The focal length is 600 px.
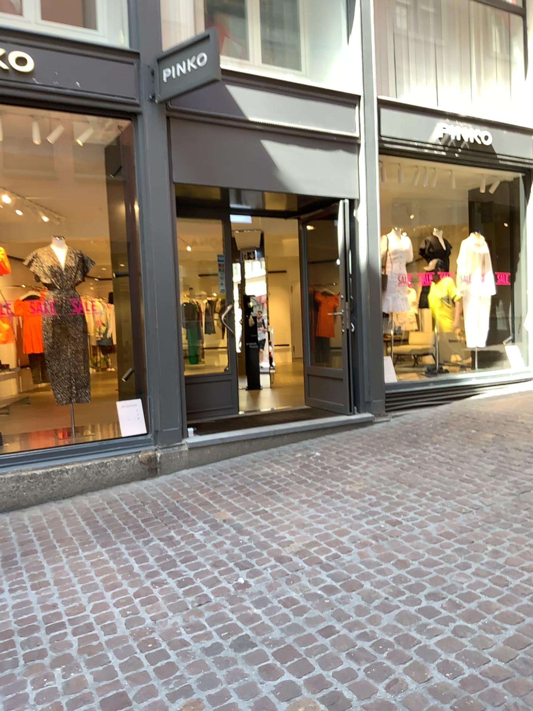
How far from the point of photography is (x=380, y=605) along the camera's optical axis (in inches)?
103

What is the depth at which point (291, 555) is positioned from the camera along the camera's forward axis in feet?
10.5

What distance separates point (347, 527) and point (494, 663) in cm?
140

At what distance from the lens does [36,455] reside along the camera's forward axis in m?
4.86

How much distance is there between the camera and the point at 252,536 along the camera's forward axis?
3527mm

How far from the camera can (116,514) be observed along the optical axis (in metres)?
4.12

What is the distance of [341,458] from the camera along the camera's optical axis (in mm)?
4961

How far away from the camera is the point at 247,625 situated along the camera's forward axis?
2.56m

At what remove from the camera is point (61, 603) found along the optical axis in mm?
2941

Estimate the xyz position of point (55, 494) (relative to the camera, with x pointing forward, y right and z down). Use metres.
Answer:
(4.56, -1.63, 1.08)

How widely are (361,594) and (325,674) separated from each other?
0.59 metres

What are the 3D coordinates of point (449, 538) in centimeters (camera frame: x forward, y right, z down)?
(320, 98, 100)

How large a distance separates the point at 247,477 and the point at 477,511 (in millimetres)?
1835

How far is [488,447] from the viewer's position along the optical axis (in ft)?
15.6

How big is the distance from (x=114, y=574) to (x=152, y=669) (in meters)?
0.95

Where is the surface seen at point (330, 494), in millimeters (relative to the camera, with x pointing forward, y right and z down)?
(4113, 434, 974)
